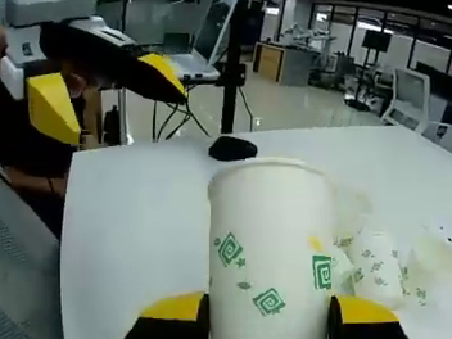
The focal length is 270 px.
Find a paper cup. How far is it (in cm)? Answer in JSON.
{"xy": [272, 204], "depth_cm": 10.8}
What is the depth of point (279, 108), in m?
3.579
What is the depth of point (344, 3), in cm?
512.6
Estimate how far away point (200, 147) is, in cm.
58.5
